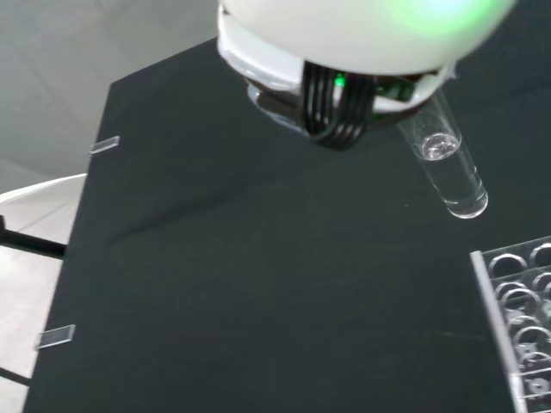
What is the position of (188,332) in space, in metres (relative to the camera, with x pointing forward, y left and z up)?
(0.471, 0.079, -0.112)

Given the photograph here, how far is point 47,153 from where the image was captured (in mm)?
1554

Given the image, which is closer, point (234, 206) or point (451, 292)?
point (451, 292)

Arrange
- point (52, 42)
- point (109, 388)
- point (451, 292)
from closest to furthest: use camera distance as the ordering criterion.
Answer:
point (451, 292) < point (109, 388) < point (52, 42)

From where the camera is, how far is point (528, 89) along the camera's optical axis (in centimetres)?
48.7

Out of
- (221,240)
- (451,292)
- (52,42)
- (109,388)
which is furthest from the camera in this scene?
(52,42)

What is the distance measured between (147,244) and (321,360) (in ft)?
0.806

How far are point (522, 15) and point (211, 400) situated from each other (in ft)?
1.589

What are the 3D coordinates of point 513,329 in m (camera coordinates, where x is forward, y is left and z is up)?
(0.364, -0.161, -0.084)

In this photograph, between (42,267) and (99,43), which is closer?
(99,43)

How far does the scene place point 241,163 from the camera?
1.910 feet

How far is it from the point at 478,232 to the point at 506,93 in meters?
0.157

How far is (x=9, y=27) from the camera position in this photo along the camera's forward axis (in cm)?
120.3

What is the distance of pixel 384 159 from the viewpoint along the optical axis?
19.81 inches

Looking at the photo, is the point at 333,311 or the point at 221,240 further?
the point at 221,240

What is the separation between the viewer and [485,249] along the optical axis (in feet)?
1.338

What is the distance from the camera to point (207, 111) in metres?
0.670

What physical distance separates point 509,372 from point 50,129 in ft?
4.636

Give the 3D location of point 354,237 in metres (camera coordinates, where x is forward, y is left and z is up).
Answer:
(0.462, -0.067, -0.027)

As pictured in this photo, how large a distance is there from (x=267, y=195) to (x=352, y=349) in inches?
7.60

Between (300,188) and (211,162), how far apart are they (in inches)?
5.17

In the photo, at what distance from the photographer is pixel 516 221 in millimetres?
411

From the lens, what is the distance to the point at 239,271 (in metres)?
0.490
